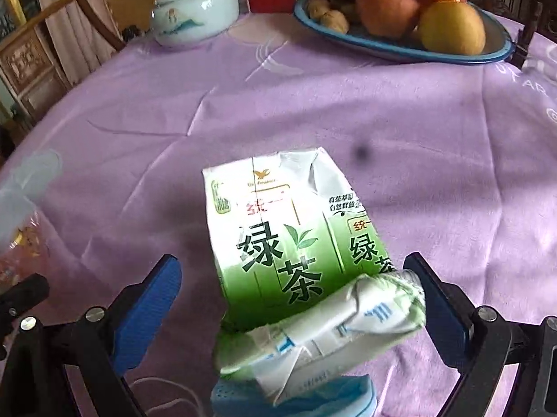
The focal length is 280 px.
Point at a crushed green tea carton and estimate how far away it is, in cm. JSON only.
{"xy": [305, 260], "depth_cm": 10.4}
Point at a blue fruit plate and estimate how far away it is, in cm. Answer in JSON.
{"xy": [399, 51], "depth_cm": 23.4}
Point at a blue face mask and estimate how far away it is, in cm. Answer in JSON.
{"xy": [283, 412], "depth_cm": 7.2}
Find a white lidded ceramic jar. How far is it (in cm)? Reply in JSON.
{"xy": [195, 11], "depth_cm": 30.1}
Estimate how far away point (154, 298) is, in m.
0.09
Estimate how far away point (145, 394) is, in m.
0.10
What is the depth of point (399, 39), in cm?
26.8
